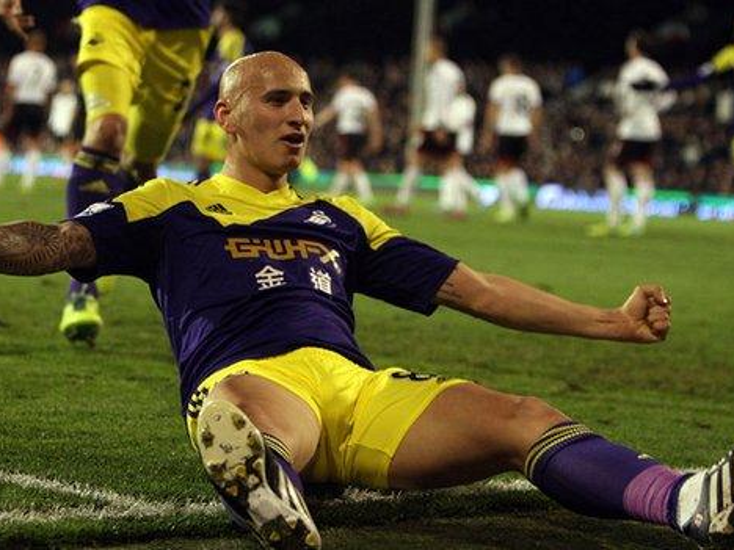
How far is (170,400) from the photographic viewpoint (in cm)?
640

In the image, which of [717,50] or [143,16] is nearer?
[143,16]

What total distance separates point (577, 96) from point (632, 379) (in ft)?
98.8

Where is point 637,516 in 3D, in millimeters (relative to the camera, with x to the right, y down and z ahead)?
(602, 538, 3957)

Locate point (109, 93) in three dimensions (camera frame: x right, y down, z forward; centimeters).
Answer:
(-112, -79, 767)

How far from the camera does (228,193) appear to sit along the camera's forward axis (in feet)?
15.9

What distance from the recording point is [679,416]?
6.77 meters

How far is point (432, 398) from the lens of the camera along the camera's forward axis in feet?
14.3

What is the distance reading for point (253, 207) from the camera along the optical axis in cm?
482

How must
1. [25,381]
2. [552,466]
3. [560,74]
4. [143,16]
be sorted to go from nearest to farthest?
1. [552,466]
2. [25,381]
3. [143,16]
4. [560,74]

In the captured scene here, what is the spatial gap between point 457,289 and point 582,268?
9446 mm

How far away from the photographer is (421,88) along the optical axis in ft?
92.6

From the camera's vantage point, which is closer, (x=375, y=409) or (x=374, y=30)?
(x=375, y=409)

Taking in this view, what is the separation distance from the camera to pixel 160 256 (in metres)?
4.76

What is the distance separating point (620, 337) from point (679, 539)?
527 mm

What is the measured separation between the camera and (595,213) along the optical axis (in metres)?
26.7

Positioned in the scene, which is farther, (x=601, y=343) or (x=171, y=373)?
(x=601, y=343)

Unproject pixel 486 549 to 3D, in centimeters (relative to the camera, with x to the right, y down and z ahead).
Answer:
(29, 66, 428)

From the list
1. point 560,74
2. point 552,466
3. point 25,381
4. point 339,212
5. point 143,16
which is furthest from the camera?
point 560,74

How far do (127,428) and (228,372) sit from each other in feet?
4.55

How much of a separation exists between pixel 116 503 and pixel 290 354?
59 centimetres

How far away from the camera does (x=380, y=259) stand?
4951 millimetres

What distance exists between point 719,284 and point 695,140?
783 inches
